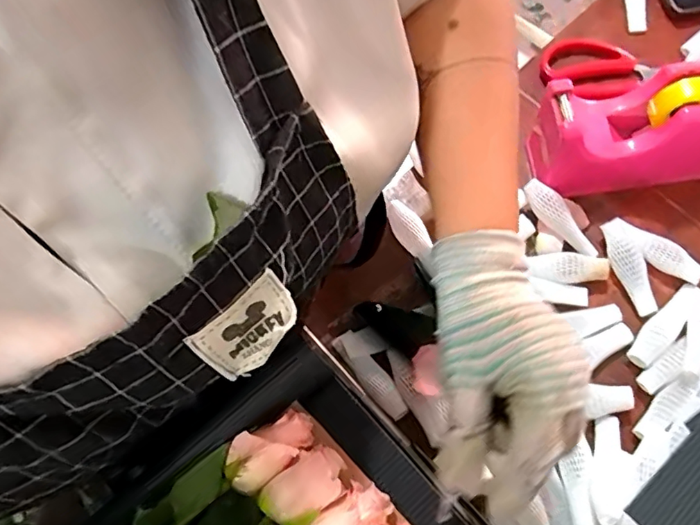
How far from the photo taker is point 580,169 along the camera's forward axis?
459 mm

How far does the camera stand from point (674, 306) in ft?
1.403

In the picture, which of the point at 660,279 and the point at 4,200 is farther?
the point at 660,279

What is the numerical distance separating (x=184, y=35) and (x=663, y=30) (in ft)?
1.854

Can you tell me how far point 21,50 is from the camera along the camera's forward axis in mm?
169

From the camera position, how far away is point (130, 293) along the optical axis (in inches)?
8.27

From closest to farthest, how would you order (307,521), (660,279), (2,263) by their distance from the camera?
(2,263) < (307,521) < (660,279)

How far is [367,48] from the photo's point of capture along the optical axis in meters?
0.255

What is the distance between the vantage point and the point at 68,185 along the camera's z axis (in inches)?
7.87

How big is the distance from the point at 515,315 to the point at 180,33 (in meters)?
0.179

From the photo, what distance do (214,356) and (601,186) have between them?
0.421 m

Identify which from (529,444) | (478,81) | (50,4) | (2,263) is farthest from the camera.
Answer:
(478,81)

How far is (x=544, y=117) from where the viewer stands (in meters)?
0.447

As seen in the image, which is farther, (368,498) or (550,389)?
(368,498)

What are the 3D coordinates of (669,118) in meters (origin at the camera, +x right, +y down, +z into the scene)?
(0.267, -0.119, 0.420)

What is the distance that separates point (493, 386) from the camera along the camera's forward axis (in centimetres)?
25.1

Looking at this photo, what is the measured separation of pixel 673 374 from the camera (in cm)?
39.7

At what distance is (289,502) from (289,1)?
0.764 feet

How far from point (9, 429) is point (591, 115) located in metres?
0.450

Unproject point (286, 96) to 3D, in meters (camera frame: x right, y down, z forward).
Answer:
(-0.022, -0.063, 0.219)

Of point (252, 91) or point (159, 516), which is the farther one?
point (159, 516)

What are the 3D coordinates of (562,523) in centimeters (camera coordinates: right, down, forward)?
(16.3, 20.0, 37.3)

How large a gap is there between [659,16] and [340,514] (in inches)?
23.71
